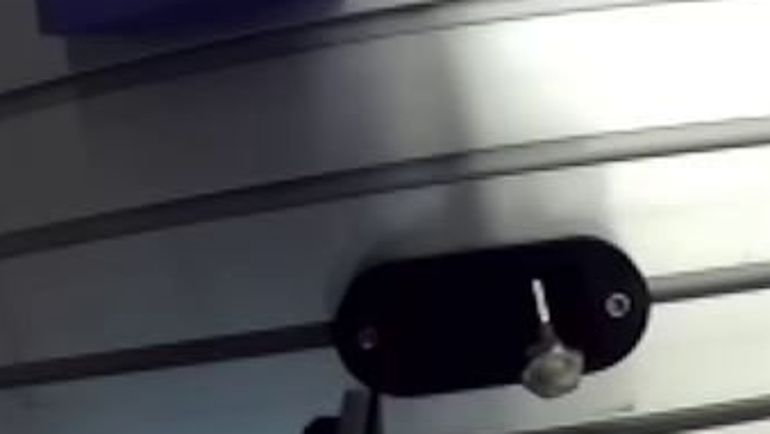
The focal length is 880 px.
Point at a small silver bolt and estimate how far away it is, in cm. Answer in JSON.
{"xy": [546, 339], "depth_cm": 24.9}
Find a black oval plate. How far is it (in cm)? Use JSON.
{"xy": [444, 321], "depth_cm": 28.2}
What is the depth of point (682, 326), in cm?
29.3
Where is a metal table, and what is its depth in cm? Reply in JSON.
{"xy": [730, 173], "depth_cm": 27.7}
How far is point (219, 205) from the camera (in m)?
0.290
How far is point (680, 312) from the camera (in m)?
0.292
